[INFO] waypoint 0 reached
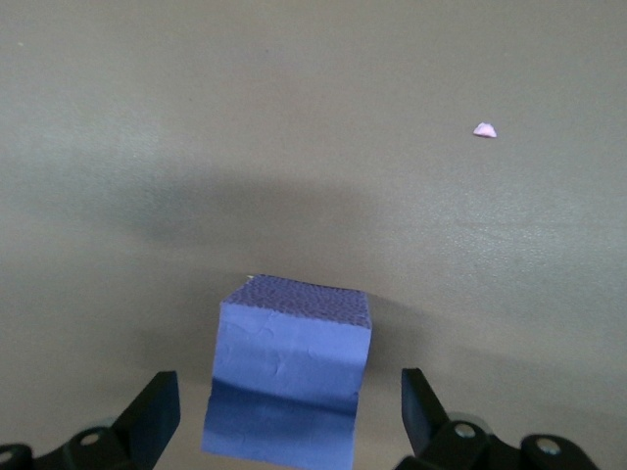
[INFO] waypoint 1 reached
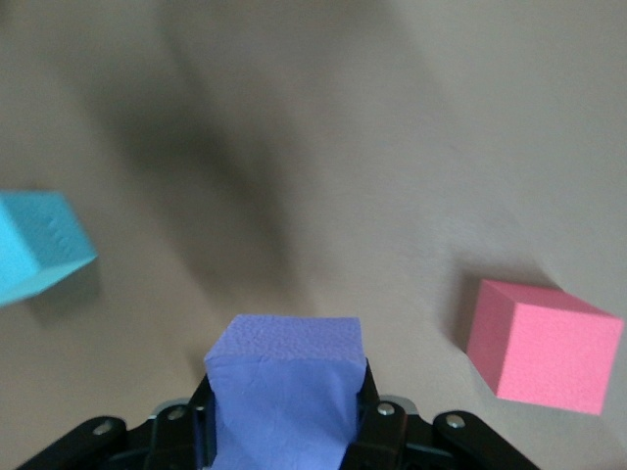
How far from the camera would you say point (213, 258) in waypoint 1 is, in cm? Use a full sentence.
Seen from the camera, point (213, 258) in waypoint 1 lies at a depth of 29.2 centimetres.

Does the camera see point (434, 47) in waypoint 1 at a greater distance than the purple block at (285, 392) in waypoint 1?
yes

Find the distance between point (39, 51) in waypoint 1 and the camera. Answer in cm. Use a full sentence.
The camera sees point (39, 51) in waypoint 1 at a depth of 28.7 centimetres.

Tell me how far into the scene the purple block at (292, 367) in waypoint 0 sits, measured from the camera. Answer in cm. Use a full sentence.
Looking through the camera, the purple block at (292, 367) in waypoint 0 is about 14.0 centimetres away.

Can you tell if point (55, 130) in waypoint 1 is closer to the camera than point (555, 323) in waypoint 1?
no

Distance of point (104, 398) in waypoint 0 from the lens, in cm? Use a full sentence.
Measured from the camera, point (104, 398) in waypoint 0 is 21.2 centimetres away.

